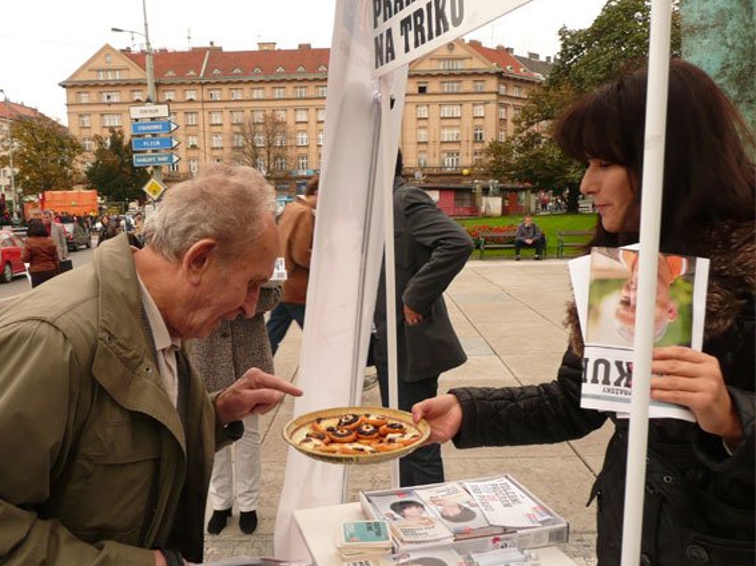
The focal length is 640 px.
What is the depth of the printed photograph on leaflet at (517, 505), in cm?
187.3
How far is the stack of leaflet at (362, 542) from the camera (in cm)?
163.5
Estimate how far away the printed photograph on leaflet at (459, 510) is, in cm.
184.7
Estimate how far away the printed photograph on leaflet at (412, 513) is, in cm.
181.1
